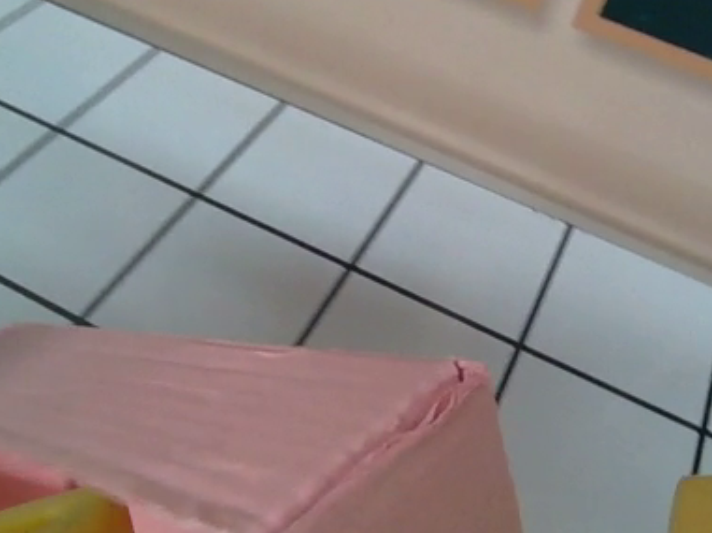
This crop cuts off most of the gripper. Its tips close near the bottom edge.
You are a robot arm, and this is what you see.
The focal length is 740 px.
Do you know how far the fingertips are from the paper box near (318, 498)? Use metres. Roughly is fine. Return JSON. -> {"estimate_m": 0.02}
